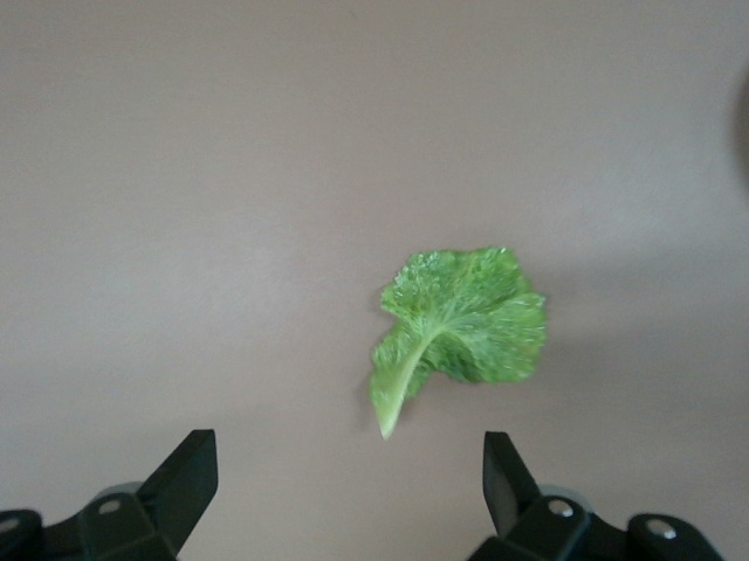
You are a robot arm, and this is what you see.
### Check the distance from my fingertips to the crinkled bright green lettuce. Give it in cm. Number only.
22

